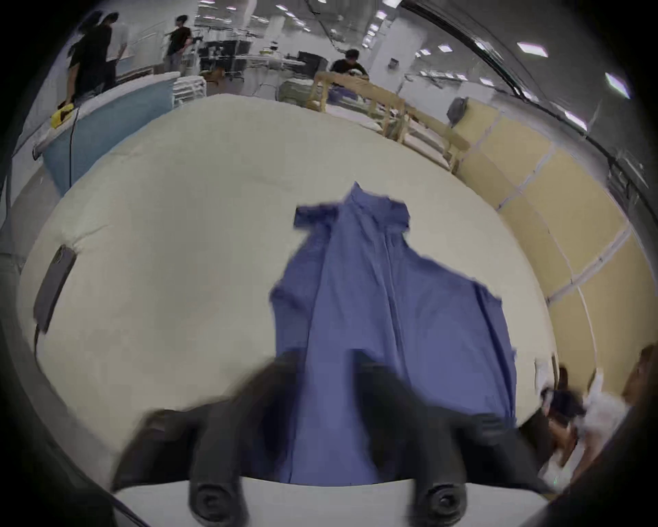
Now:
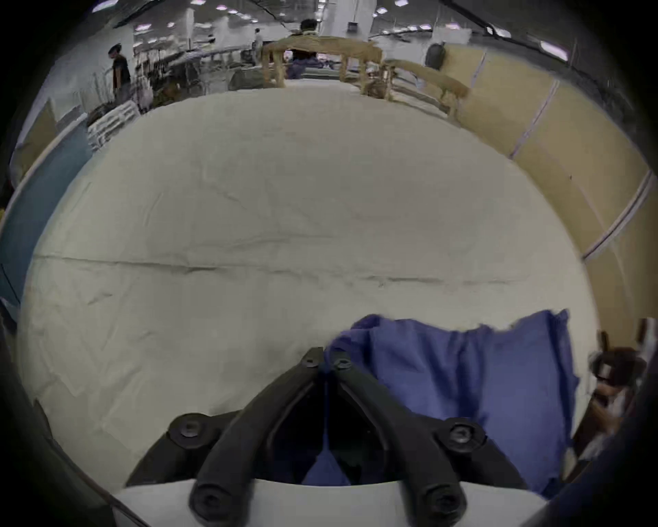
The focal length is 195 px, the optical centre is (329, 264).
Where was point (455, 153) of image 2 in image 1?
[438, 190]
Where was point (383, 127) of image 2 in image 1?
[393, 166]
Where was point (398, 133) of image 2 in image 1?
[401, 171]
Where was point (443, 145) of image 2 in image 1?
[430, 184]
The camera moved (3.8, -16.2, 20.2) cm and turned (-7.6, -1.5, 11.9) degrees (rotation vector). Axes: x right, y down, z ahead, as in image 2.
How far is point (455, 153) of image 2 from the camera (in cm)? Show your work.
Same point in image 1: (438, 190)
Lens distortion: too large to triangulate
Estimated depth ≈ 36.2 cm
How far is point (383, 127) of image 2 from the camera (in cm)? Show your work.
Same point in image 1: (393, 166)
Lens distortion: too large to triangulate
Estimated depth ≈ 35.3 cm
